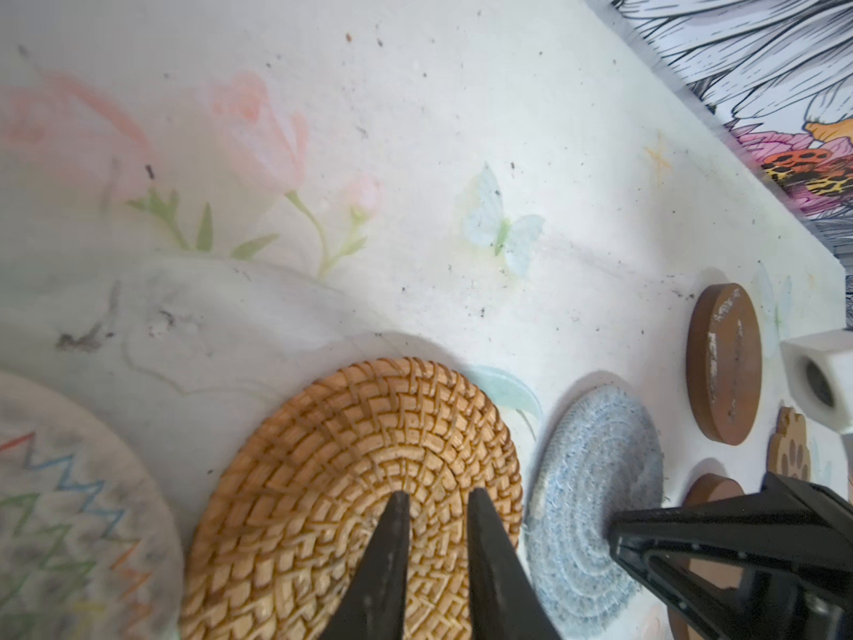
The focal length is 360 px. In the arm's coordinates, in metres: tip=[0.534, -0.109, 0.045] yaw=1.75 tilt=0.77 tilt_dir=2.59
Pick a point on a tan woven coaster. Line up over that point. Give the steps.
Tan woven coaster: pixel (394, 425)
Where the gripper would land: (396, 486)
Error right in the picture: about -0.001 m
Error up in the picture: about 0.018 m
Picture right, in the arm's axes = (cos(yaw), sin(yaw)) = (cos(1.75), sin(1.75)) = (-0.178, 0.984)
Picture up, in the arm's axes = (-sin(yaw), cos(yaw)) = (-0.984, -0.178)
Move = error right * picture right + error up * picture up = -0.001 * (-0.178, 0.984) + 0.018 * (-0.984, -0.178) = (-0.018, -0.004) m
Goal = tip + move = (0.534, -0.109) + (-0.018, -0.004) = (0.516, -0.113) m
Length of the move = sqrt((-0.018)^2 + (-0.004)^2) = 0.018 m
Lined up already (within 0.02 m)? 0.018 < 0.02, so yes
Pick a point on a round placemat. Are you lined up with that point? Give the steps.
Round placemat: pixel (600, 468)
Where the gripper would land: (396, 486)
Error right in the picture: about 0.109 m
Error up in the picture: about -0.015 m (measured in the arm's xy plane; from this camera angle, the point appears above the landing spot)
Picture right, in the arm's axes = (cos(yaw), sin(yaw)) = (cos(1.75), sin(1.75)) = (-0.178, 0.984)
Picture up, in the arm's axes = (-sin(yaw), cos(yaw)) = (-0.984, -0.178)
Move = error right * picture right + error up * picture up = 0.109 * (-0.178, 0.984) + (-0.015) * (-0.984, -0.178) = (-0.005, 0.110) m
Goal = tip + move = (0.534, -0.109) + (-0.005, 0.110) = (0.529, 0.001) m
Length of the move = sqrt((-0.005)^2 + 0.110^2) = 0.110 m
Lined up (within 0.02 m)? 0.110 >= 0.02, so no
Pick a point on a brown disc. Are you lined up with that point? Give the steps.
Brown disc: pixel (725, 350)
Where the gripper would land: (396, 486)
Error right in the picture: about 0.253 m
Error up in the picture: about 0.035 m
Picture right, in the arm's axes = (cos(yaw), sin(yaw)) = (cos(1.75), sin(1.75)) = (-0.178, 0.984)
Picture up, in the arm's axes = (-sin(yaw), cos(yaw)) = (-0.984, -0.178)
Move = error right * picture right + error up * picture up = 0.253 * (-0.178, 0.984) + 0.035 * (-0.984, -0.178) = (-0.079, 0.243) m
Goal = tip + move = (0.534, -0.109) + (-0.079, 0.243) = (0.455, 0.134) m
Length of the move = sqrt((-0.079)^2 + 0.243^2) = 0.256 m
Lined up (within 0.02 m)? 0.256 >= 0.02, so no
